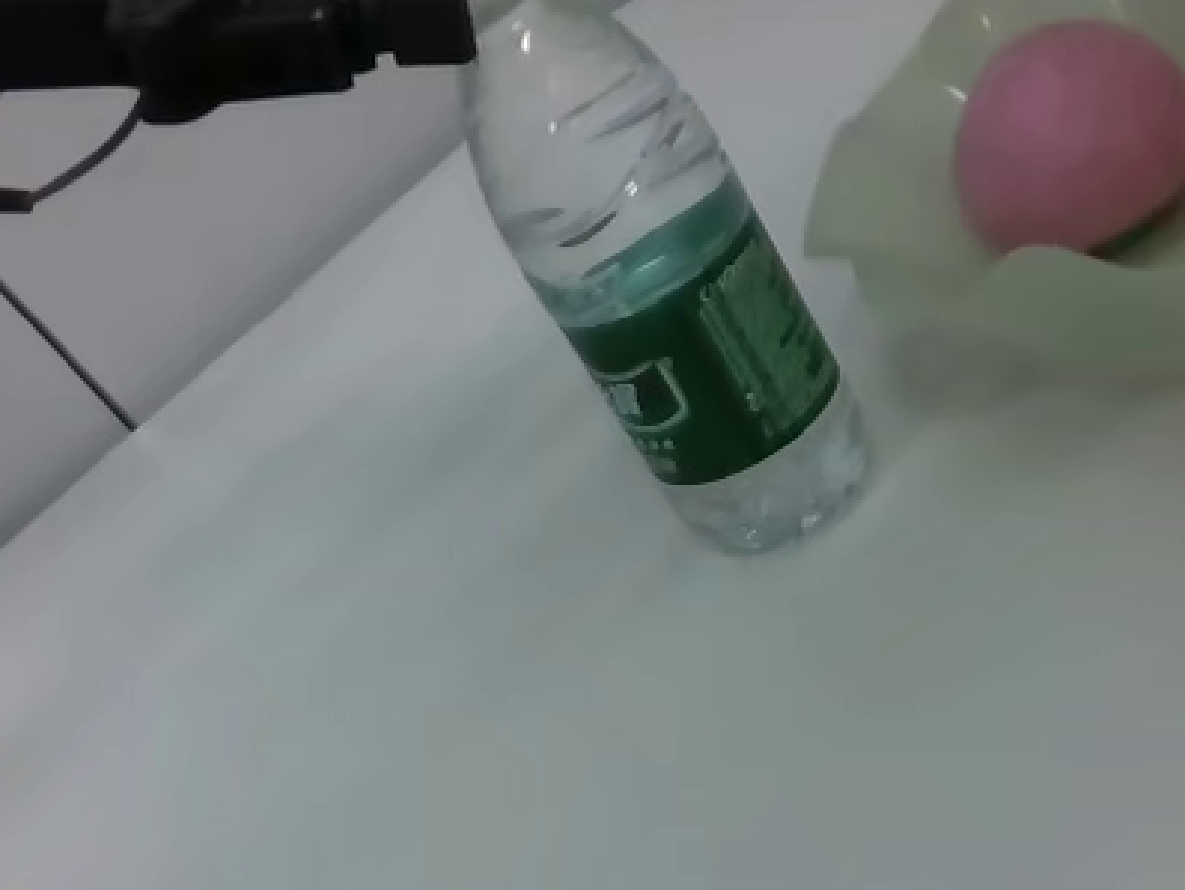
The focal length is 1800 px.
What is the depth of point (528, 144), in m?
0.42
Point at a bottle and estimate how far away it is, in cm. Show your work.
Pixel: (608, 183)
Edges: (534, 285), (733, 171)
Size in the image = √((733 - 534)² + (285 - 171)²) = 229 px
Physical size ≈ 5.6 cm
Depth = focal length · physical size / size in the image = 1800 · 5.6 / 229 = 44.0 cm
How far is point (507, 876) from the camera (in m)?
0.46
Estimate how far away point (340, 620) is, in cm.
60.6
